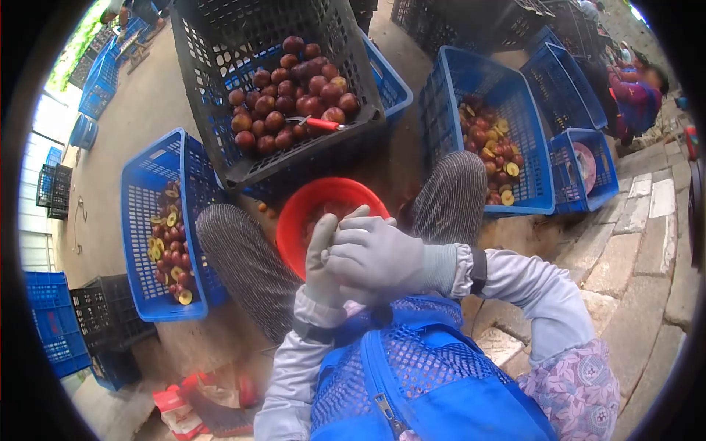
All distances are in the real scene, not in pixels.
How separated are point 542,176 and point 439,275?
2.108ft

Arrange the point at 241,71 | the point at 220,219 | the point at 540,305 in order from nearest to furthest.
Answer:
1. the point at 540,305
2. the point at 220,219
3. the point at 241,71

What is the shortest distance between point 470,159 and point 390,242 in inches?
8.93

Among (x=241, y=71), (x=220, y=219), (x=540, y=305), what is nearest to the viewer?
(x=540, y=305)

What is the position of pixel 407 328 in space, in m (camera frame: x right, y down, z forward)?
(0.046, 0.114, 0.211)

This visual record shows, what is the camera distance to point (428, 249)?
0.263 m

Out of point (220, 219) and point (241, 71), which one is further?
point (241, 71)

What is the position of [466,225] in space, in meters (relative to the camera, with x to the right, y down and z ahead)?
(0.175, 0.011, 0.354)

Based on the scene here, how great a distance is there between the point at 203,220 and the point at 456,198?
43.6cm

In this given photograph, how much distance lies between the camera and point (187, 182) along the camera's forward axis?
0.472 m

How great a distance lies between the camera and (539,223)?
82.1 cm

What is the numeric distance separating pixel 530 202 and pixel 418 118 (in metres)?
0.534

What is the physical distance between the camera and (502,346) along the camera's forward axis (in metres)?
0.507

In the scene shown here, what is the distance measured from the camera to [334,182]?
549 millimetres

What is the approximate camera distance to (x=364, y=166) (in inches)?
31.13

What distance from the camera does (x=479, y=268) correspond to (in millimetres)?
240

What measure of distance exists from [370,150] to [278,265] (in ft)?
1.627

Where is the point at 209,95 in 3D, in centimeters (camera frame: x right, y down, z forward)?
(-34.5, -27.8, 36.1)

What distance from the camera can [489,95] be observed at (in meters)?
0.734

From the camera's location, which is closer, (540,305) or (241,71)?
(540,305)

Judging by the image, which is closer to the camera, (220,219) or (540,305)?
(540,305)

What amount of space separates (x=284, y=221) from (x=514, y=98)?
3.054 feet

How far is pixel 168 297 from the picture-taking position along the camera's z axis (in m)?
0.570
